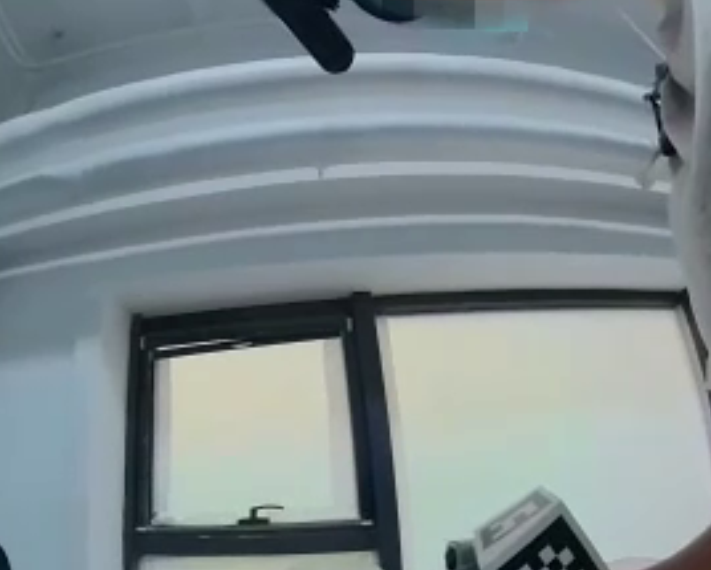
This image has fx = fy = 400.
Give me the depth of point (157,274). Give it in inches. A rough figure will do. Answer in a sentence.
From where the picture was taken, point (157,274) is about 52 inches away.
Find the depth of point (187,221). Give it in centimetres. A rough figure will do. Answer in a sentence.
The range from the camera to point (187,221) is 142 centimetres.
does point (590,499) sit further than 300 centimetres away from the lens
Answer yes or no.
no
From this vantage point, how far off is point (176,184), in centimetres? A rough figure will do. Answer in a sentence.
Relative to the camera, point (176,184) sits at a depth of 120 centimetres.
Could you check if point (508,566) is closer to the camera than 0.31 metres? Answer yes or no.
yes
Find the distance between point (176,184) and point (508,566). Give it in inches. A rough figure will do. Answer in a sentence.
Taking depth into account, point (176,184) and point (508,566) are 50 inches apart.
